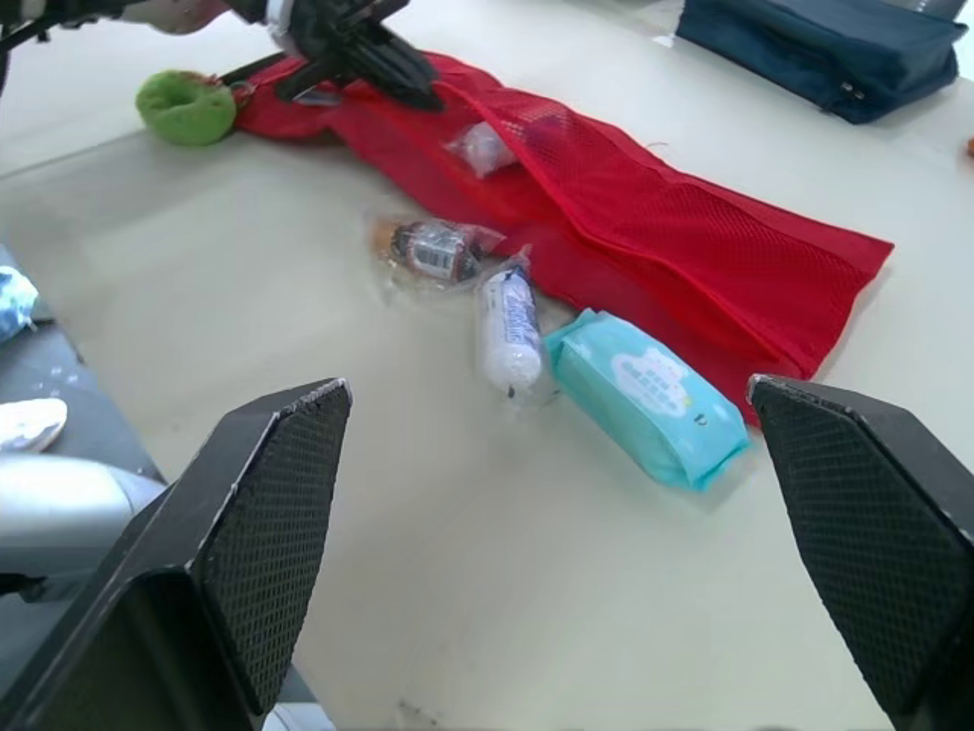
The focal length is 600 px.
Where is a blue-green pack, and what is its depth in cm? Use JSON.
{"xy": [647, 399], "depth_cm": 25.9}
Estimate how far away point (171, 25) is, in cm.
38.1
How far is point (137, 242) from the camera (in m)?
0.342
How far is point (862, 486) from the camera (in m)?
0.072
